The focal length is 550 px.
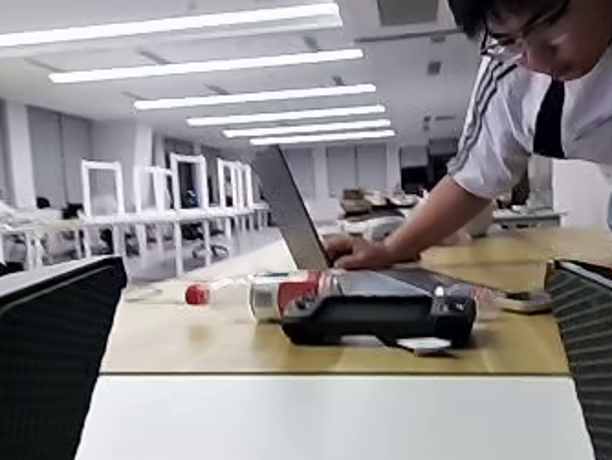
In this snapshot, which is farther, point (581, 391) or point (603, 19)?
point (603, 19)

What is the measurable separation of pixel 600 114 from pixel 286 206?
18.95 inches

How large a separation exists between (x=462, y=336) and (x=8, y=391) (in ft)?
1.70

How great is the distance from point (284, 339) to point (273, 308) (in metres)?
0.07

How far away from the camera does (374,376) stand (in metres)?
0.46

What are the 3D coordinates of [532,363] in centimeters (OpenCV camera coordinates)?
(19.5, 11.5, 46.1)

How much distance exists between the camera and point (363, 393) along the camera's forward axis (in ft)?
1.37

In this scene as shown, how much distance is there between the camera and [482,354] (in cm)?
49.7

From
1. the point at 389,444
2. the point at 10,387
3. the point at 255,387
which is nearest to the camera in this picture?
the point at 10,387

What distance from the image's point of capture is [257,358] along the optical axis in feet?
1.75

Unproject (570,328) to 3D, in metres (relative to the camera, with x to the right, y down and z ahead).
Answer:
(0.043, 0.016, 0.087)

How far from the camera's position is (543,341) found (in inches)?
20.70

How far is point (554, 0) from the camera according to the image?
61.6 centimetres

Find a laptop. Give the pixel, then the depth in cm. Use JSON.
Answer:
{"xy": [290, 206], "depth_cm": 79.6}

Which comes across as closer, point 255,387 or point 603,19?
point 255,387

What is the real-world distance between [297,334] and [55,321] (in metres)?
0.51

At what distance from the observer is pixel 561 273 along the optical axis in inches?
3.54

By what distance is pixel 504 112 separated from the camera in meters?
0.94
